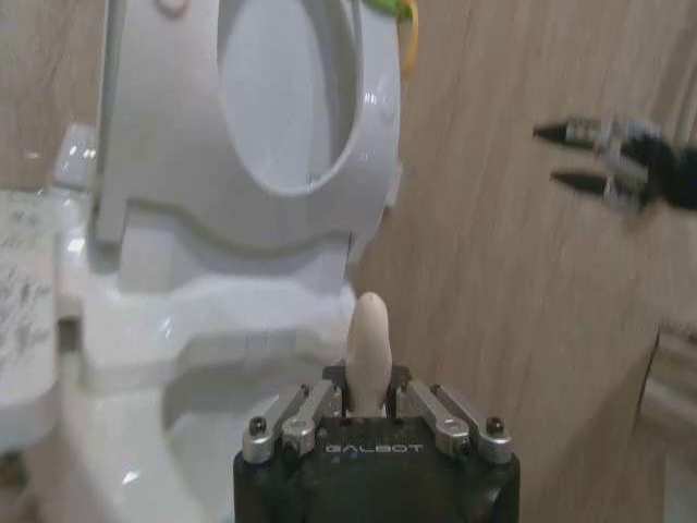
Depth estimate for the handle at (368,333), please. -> 16.5cm
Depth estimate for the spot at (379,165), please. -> 51.9cm
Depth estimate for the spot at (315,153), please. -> 55.5cm
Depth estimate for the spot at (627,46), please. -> 57.4cm
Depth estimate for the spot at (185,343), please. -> 40.6cm
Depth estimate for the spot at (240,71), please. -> 46.4cm
